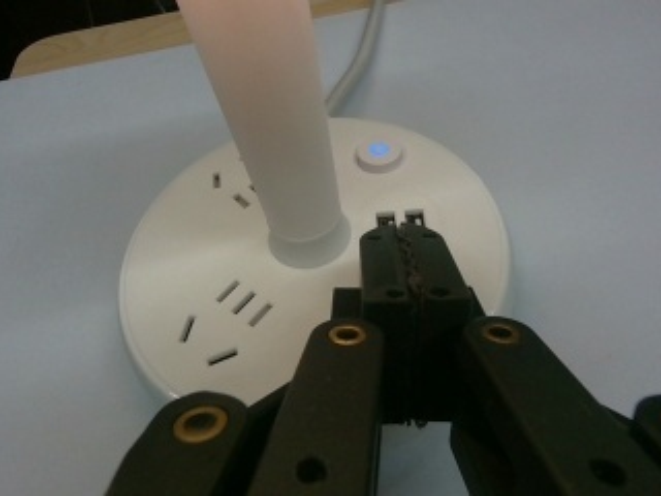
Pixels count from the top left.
How much farther than the small button located at (x=379, y=153) is the point at (x=110, y=271) from the camera? Reply in plain English.

The offset in depth of the point at (x=110, y=271) relative to the small button located at (x=379, y=153) is 28 mm.

depth of the point at (x=302, y=313)
Reply in plain English.

The point at (x=302, y=313) sits 119 mm from the camera.

I need to know which is nearer the camera, the point at (x=597, y=120) or the point at (x=215, y=114). Reply in plain English.

Of the point at (x=215, y=114) and the point at (x=597, y=120), the one nearer the lens is the point at (x=597, y=120).

Tell me the distance from the viewpoint to the point at (x=257, y=342). Reply in plain English.

Measured from the camera, the point at (x=257, y=342) is 116 mm away.

